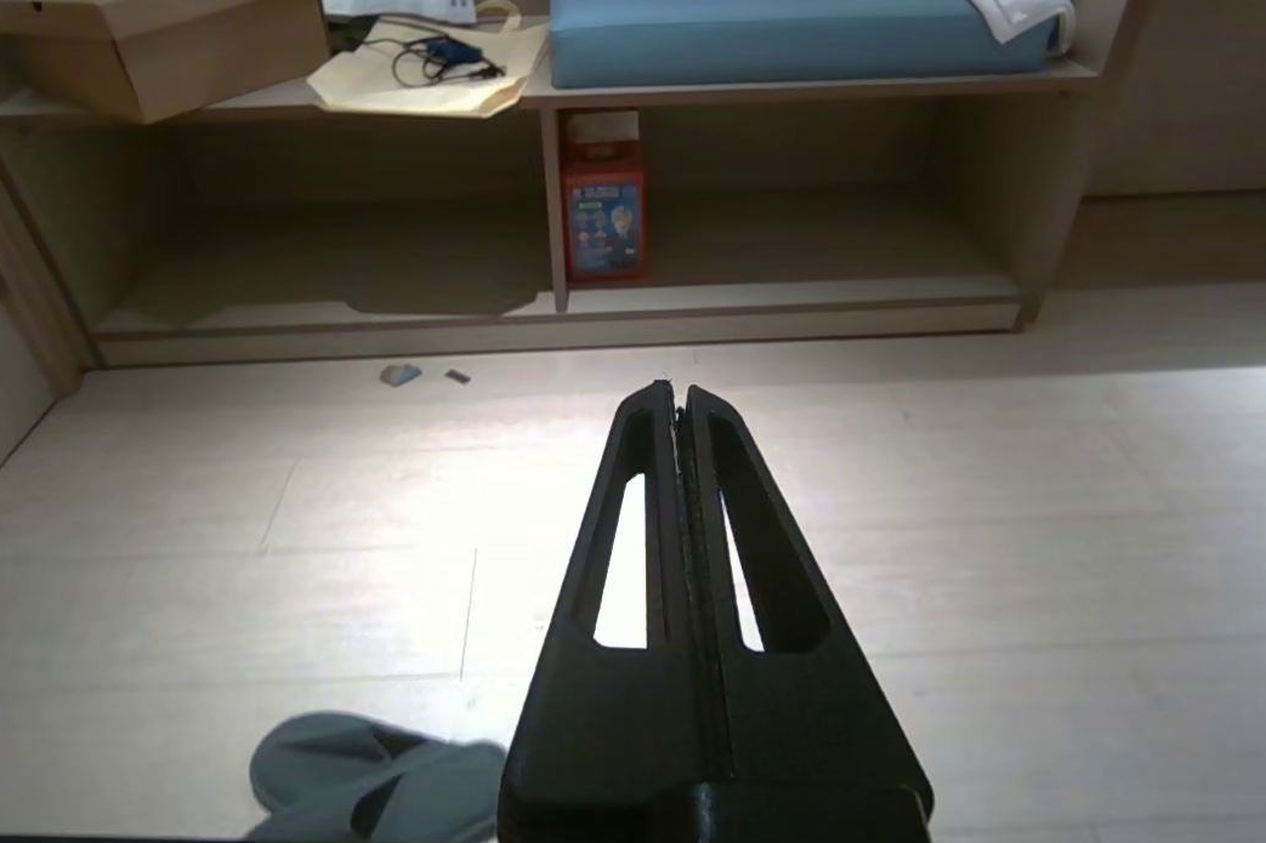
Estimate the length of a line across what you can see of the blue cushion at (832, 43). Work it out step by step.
True span ≈ 68.8 cm
Edge pixels: (551, 43), (1048, 43)
Span in pixels = 1048 - 551 = 497 px
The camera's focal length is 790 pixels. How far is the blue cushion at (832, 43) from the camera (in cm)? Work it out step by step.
Distance = focal length · true span / span in pixels = 790 · 68.8 / 497 = 109.4 cm
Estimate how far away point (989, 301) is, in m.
1.315
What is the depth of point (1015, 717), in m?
0.806
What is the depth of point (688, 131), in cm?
157.7
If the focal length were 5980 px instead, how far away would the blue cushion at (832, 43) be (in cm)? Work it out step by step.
Distance = focal length · true span / span in pixels = 5980 · 68.8 / 497 = 827.8 cm
